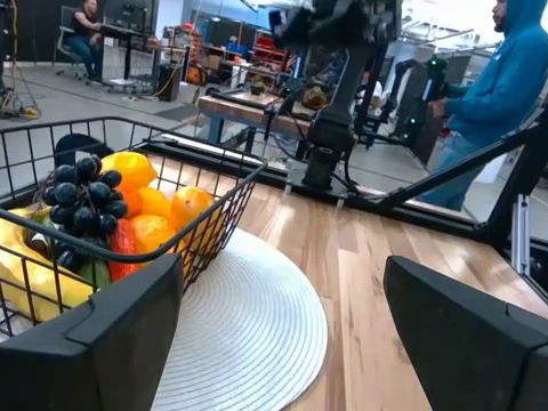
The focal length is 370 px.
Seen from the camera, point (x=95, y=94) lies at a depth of four hundred forty centimetres.
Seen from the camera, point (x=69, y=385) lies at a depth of five centimetres.
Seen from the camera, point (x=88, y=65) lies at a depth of four hundred fifty-one centimetres.
